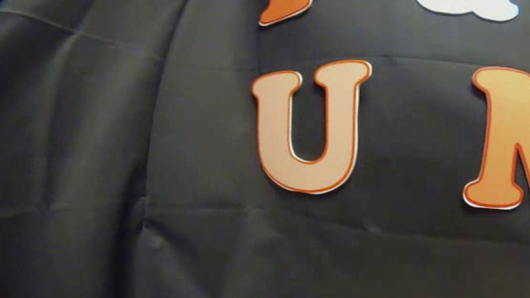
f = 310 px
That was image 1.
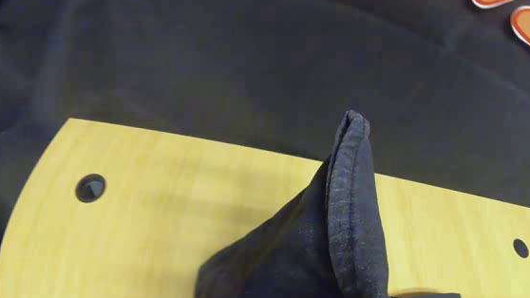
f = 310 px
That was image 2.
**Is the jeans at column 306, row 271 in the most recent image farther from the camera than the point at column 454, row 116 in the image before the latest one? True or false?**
false

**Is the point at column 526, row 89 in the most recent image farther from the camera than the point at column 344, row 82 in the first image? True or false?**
false

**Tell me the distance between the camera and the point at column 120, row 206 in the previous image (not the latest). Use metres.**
0.650 m

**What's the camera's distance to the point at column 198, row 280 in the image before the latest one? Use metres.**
0.680 m

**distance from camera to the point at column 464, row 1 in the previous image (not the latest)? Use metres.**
0.490 m

